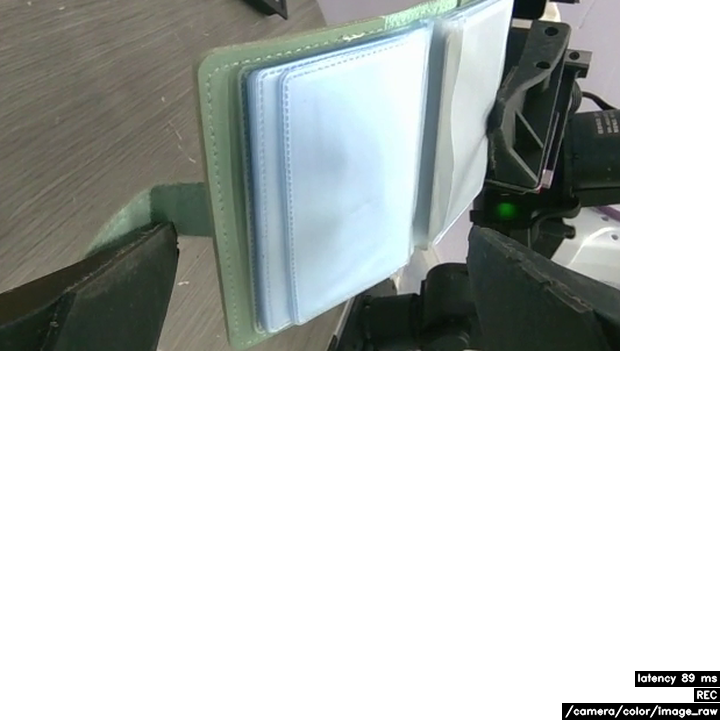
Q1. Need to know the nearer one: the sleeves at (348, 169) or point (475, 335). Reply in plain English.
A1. Weighing the sleeves at (348, 169) against point (475, 335) for camera distance, the nearer is the sleeves at (348, 169).

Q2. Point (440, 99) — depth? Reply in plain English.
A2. The distance from the camera to point (440, 99) is 16.9 centimeters.

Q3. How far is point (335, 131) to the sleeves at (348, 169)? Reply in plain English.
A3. The distance from point (335, 131) to the sleeves at (348, 169) is 1.5 centimeters.

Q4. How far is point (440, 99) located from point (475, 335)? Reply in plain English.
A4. The distance of point (440, 99) from point (475, 335) is about 38.4 centimeters.

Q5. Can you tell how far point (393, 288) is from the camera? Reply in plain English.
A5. Seen from the camera, point (393, 288) lies at a depth of 65.7 centimeters.

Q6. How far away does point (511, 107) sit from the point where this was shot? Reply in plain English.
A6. Point (511, 107) lies at roughly 23.0 centimeters from the camera.

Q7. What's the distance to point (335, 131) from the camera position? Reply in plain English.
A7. The distance from the camera to point (335, 131) is 13.8 centimeters.

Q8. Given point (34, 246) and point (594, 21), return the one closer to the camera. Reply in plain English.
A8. Between point (594, 21) and point (34, 246), the nearer to the camera turns out to be point (34, 246).

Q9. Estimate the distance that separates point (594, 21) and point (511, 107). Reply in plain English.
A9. Taking depth into account, point (594, 21) and point (511, 107) are 49.9 centimeters apart.

